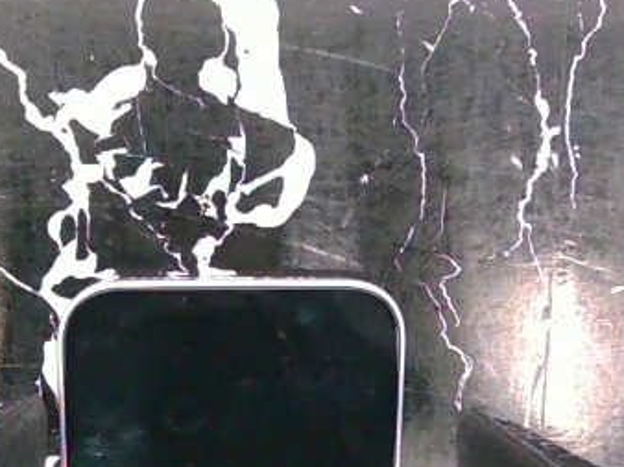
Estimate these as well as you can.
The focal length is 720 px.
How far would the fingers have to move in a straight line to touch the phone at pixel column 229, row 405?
0.2 inches
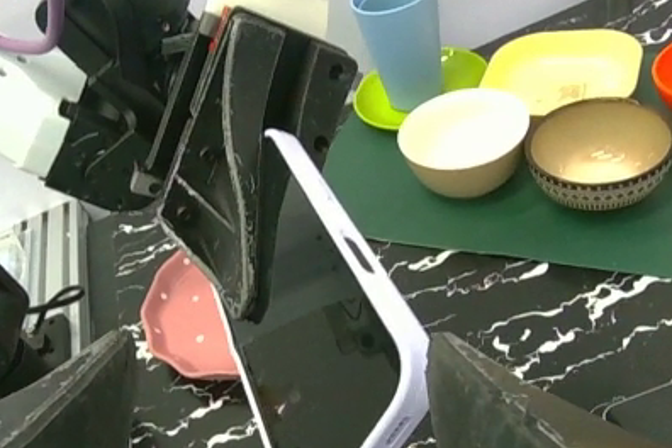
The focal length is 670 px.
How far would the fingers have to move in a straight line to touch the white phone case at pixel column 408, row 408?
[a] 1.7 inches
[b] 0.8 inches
a
